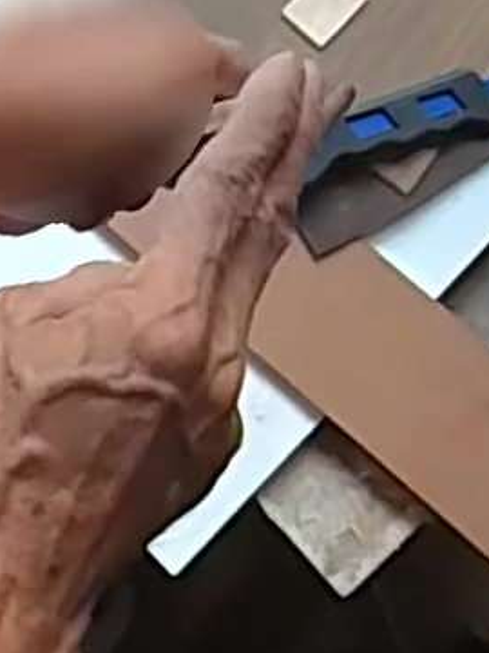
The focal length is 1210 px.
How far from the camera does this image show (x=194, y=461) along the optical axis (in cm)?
32.7

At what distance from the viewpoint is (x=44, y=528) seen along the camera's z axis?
300 millimetres

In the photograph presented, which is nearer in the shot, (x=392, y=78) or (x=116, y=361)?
(x=116, y=361)

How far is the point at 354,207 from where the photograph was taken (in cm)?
64.5

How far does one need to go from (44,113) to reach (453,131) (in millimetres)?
345

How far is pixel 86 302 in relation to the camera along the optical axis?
1.013 ft

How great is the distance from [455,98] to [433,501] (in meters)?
0.208

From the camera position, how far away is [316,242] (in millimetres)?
644

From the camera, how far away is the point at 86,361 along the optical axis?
299 millimetres

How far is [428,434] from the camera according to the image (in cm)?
64.0

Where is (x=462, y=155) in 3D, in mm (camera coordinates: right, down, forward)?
(116, -92, 649)

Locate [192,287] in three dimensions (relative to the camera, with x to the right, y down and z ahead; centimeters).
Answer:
(-1.3, -1.0, 30.9)

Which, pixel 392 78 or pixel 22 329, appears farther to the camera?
pixel 392 78

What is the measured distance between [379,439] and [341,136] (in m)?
0.157

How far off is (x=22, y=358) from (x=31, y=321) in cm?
1.2

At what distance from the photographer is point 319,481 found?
0.660 metres

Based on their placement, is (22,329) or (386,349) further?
(386,349)

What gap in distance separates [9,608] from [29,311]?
72 millimetres

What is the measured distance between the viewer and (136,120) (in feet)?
1.165

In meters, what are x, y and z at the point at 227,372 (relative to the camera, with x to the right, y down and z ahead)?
(-0.005, 0.012, 0.324)

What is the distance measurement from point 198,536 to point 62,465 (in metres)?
0.354
